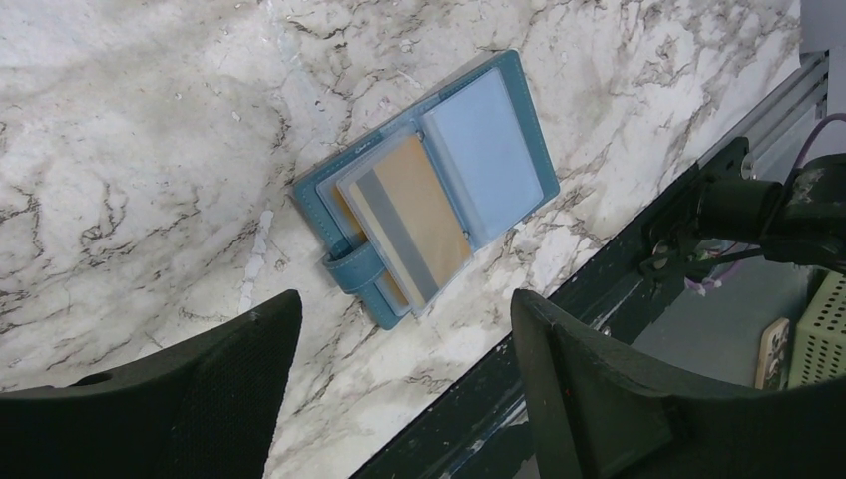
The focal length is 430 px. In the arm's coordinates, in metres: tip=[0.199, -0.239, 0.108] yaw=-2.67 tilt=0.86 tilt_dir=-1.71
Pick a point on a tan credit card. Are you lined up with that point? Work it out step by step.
Tan credit card: pixel (392, 190)
Spot straight below the gripper: (309, 247)
Gap right in the picture ≈ 0.041 m
Gap up in the picture ≈ 0.030 m
Picture right, in the arm's axes = (cos(yaw), sin(yaw)) = (cos(-2.67), sin(-2.67)) = (-0.891, -0.454)
Picture up, in the arm's axes = (-sin(yaw), cos(yaw)) = (0.454, -0.891)
Move = gap right · picture right + gap up · picture up = 0.041 · (-0.891, -0.454) + 0.030 · (0.454, -0.891) = (-0.023, -0.045) m
Goal = tip + move = (0.199, -0.239) + (-0.023, -0.045) = (0.176, -0.284) m
Length of the move = √((-0.023)² + (-0.045)²) = 0.051 m
Lined up (within 0.02 m)? 0.051 ≥ 0.02, so no
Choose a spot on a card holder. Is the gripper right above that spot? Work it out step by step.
Card holder: pixel (456, 154)
Spot straight below the gripper: (309, 247)
Gap right in the picture ≈ 0.086 m
Gap up in the picture ≈ 0.048 m
Picture right, in the arm's axes = (cos(yaw), sin(yaw)) = (cos(-2.67), sin(-2.67)) = (-0.891, -0.454)
Picture up, in the arm's axes = (-sin(yaw), cos(yaw)) = (0.454, -0.891)
Move = gap right · picture right + gap up · picture up = 0.086 · (-0.891, -0.454) + 0.048 · (0.454, -0.891) = (-0.055, -0.082) m
Goal = tip + move = (0.199, -0.239) + (-0.055, -0.082) = (0.144, -0.321) m
Length of the move = √((-0.055)² + (-0.082)²) = 0.099 m
Lined up (within 0.02 m)? 0.099 ≥ 0.02, so no
